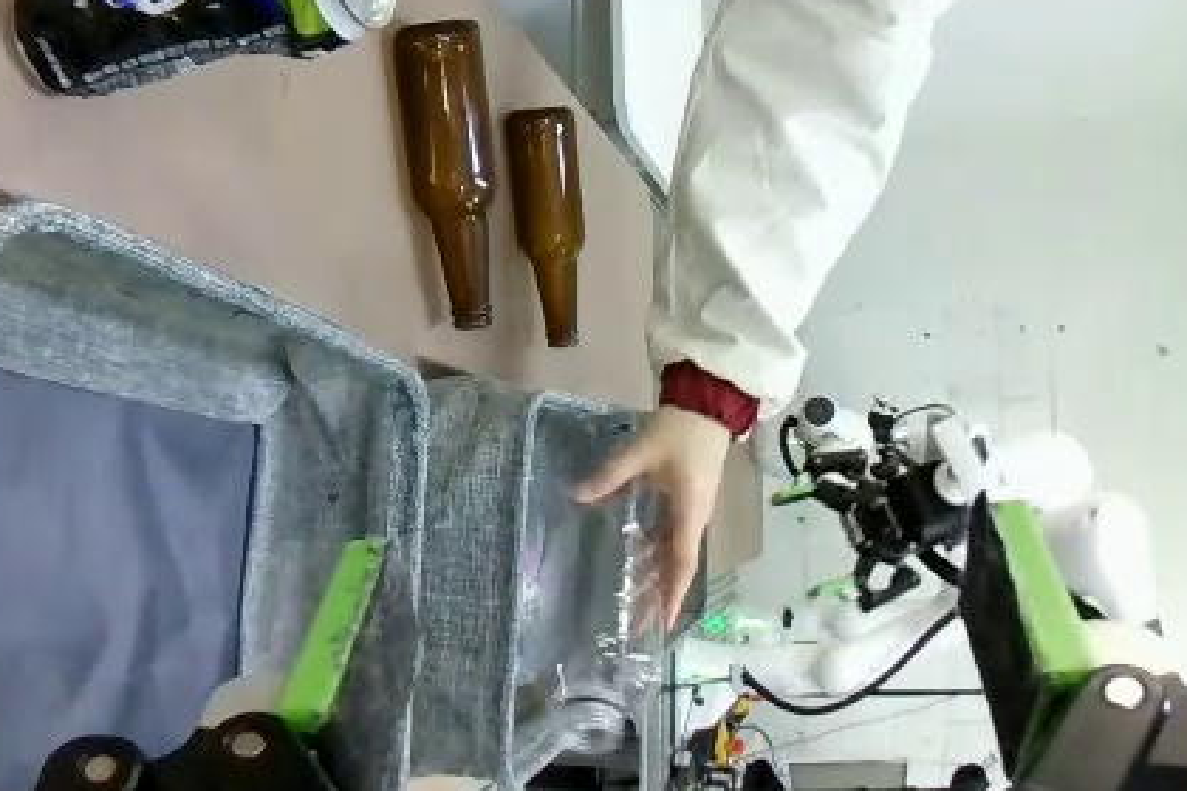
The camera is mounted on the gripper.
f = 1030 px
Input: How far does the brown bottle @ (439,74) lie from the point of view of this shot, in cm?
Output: 60.6 cm
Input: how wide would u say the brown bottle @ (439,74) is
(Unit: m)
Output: 0.051 m
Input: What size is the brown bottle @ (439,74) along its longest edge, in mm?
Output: 190 mm
